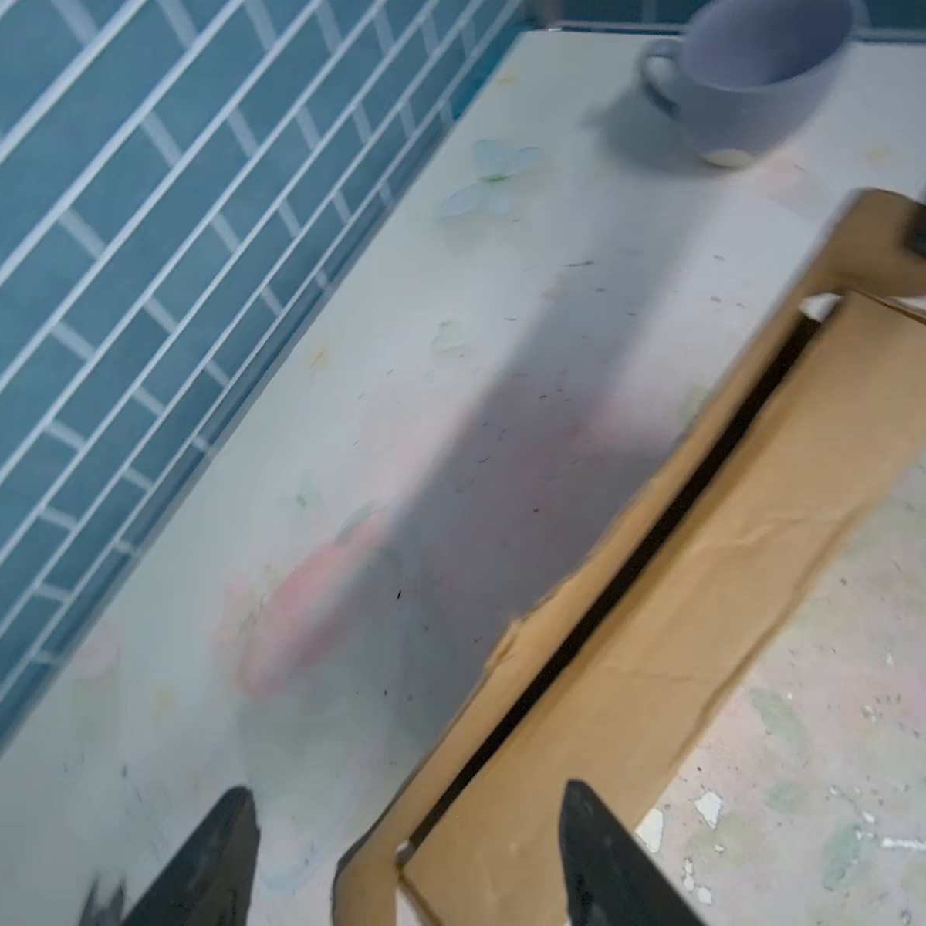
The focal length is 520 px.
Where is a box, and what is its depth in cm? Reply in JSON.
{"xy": [614, 670], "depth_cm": 18.8}
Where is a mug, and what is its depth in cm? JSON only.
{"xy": [758, 52], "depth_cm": 42.7}
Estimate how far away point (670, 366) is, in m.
0.406
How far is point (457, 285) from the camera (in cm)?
50.8
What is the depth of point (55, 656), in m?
0.526
